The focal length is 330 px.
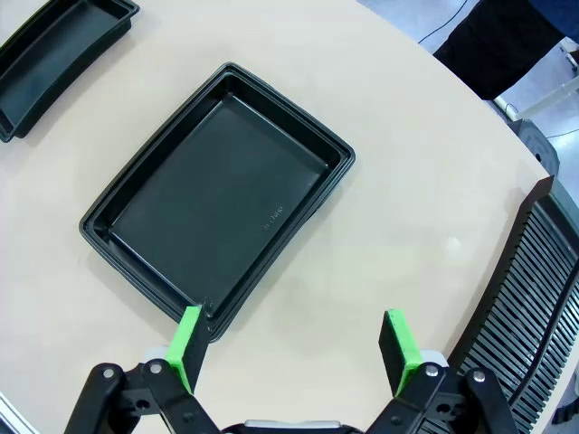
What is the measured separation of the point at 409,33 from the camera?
4.610 feet

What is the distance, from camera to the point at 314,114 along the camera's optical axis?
29.0 cm

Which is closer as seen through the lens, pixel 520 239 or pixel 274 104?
pixel 274 104

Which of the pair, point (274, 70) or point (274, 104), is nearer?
point (274, 104)

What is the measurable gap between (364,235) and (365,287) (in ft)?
0.15

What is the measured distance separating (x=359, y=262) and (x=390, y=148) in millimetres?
115

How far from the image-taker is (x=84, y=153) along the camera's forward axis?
0.824ft

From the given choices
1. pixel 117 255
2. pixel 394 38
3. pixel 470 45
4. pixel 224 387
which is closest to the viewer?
pixel 117 255

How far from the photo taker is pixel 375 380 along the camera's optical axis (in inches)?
10.24

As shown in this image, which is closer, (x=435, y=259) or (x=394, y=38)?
(x=435, y=259)

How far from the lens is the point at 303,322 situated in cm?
25.9

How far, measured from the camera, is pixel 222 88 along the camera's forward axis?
0.26m

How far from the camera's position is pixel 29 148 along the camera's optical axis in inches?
9.51

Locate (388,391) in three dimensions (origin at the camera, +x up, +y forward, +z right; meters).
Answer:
(-0.153, 0.260, 0.091)

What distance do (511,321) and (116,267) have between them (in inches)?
14.42

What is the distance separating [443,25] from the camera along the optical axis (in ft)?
4.80

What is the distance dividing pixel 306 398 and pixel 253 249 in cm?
13.6

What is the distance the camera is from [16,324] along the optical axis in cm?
21.6

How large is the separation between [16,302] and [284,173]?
0.28 metres

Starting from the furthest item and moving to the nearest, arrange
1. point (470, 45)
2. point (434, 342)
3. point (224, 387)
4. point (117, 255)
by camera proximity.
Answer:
point (470, 45), point (434, 342), point (224, 387), point (117, 255)

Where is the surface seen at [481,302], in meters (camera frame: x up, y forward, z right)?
(-0.078, 0.282, 0.196)

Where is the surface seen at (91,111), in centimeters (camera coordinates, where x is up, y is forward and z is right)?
(11.0, 25.8, -19.0)

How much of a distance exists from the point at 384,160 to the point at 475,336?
0.19 metres
